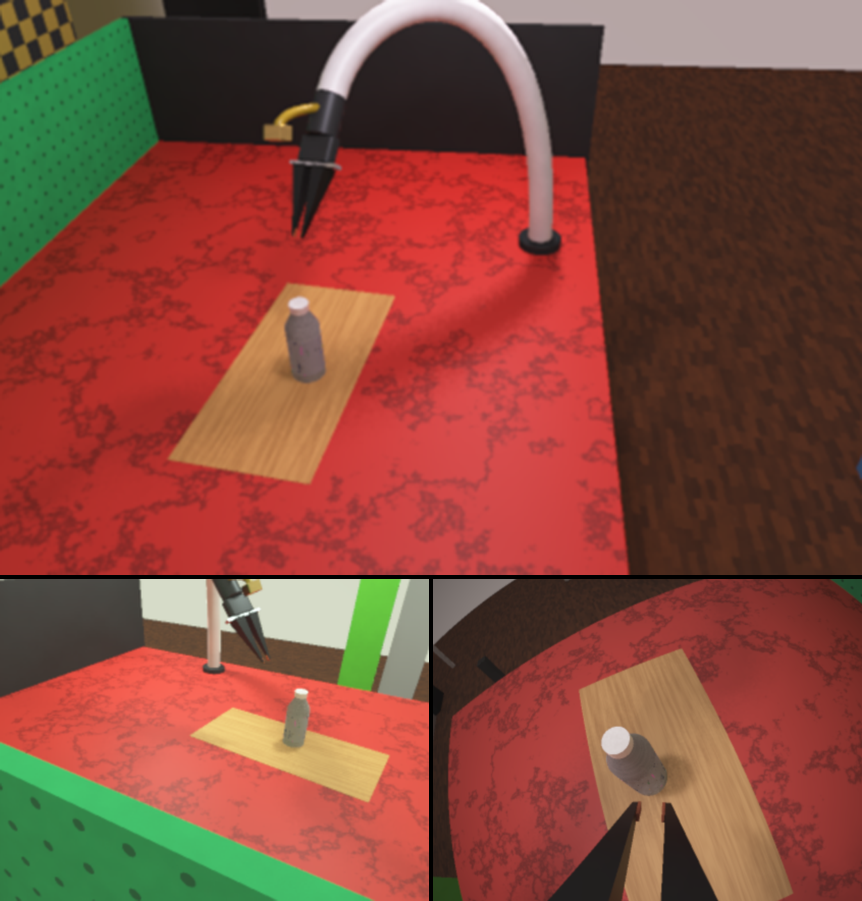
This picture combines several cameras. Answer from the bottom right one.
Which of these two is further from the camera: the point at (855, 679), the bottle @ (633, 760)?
point at (855, 679)
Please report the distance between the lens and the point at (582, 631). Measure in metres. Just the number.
0.563
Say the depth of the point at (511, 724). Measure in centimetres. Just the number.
49.8
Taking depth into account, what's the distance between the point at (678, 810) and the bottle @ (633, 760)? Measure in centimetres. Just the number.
12.7
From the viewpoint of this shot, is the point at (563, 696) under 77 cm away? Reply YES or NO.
YES
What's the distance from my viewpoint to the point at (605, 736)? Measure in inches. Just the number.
9.9
